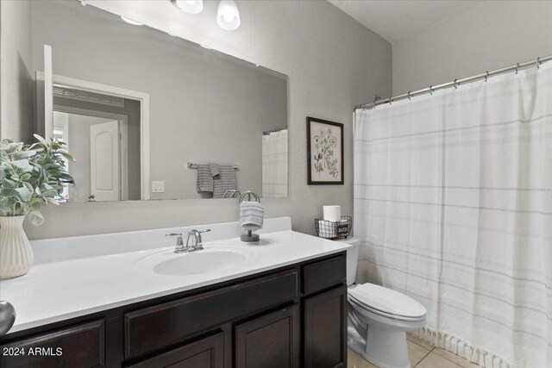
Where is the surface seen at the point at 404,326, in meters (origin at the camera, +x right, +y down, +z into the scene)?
(0.74, 0.82, 1.53)

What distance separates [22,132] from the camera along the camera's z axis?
109 cm

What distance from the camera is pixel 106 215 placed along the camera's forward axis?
128 cm

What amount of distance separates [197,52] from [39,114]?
827mm

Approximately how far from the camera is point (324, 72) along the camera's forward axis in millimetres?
2166

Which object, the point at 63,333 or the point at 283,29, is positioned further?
the point at 283,29

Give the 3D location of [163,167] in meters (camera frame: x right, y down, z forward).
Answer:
(-0.60, -0.09, 1.42)

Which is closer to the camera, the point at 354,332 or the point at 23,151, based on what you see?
the point at 23,151

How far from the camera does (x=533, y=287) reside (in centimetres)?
151

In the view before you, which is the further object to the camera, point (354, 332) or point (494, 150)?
point (354, 332)

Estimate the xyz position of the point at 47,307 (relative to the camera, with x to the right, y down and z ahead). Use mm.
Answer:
(-631, 340, 732)

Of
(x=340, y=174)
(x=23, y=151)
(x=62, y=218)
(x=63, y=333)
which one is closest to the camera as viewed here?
(x=63, y=333)

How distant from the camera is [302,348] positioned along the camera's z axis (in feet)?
4.10

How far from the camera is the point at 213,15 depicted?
63.3 inches

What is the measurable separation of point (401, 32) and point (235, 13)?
6.17ft

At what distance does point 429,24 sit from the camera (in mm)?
2488

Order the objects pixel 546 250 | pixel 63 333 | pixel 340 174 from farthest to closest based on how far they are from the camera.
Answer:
pixel 340 174 → pixel 546 250 → pixel 63 333

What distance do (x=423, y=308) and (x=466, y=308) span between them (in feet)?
1.30

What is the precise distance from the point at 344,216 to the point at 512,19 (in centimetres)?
201

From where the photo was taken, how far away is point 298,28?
2.01m

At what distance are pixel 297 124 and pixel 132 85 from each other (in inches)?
42.9

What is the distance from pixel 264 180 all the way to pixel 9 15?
4.45 feet

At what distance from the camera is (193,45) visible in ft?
4.99
